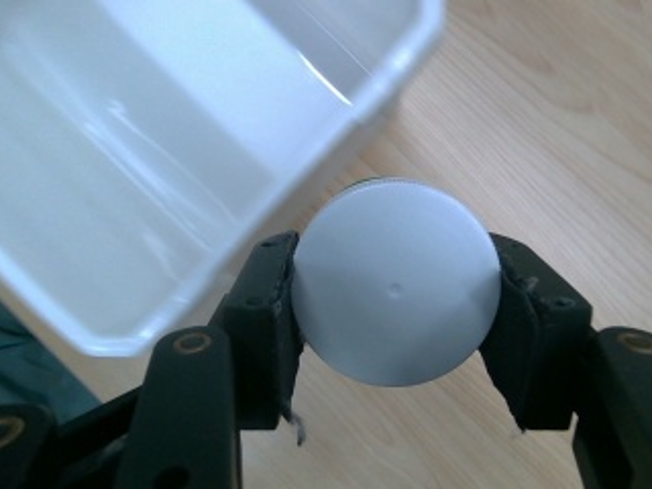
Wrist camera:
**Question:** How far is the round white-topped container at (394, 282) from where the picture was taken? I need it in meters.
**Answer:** roughly 0.084 meters

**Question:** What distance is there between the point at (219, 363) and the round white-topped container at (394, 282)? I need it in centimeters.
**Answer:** roughly 3.6 centimeters

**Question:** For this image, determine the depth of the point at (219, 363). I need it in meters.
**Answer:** roughly 0.065 meters

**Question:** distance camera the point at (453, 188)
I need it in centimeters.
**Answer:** roughly 25.8 centimeters

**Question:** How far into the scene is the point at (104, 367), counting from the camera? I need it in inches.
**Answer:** roughly 11.7 inches

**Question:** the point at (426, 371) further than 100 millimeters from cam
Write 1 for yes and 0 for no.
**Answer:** 0

